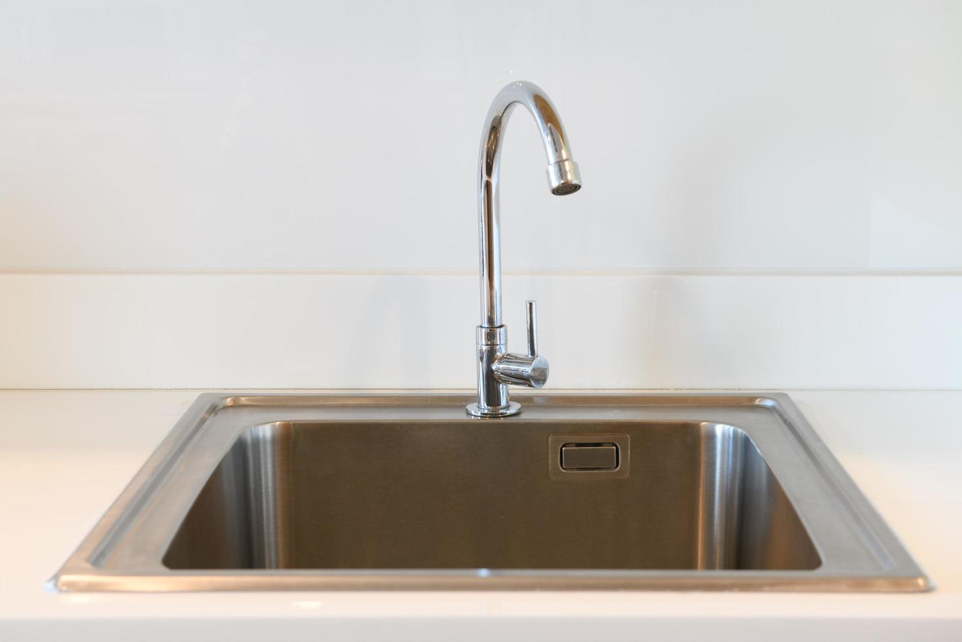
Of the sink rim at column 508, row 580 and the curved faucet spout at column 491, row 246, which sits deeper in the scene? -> The curved faucet spout.
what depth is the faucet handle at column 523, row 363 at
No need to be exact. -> 1.3 m.
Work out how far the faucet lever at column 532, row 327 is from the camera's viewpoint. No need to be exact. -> 1.3 m.
